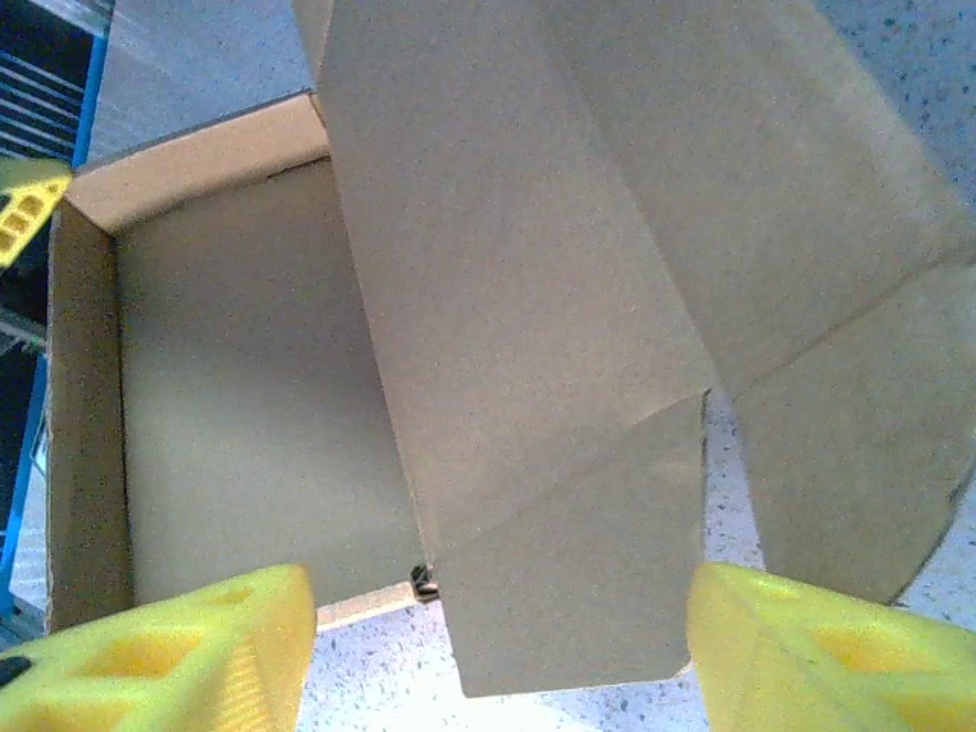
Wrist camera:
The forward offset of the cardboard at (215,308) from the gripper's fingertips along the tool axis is 25.5cm.
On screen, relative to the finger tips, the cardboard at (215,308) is higher.
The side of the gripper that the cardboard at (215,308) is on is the left.
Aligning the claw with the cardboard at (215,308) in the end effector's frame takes 16.1cm left and 4.7cm down.
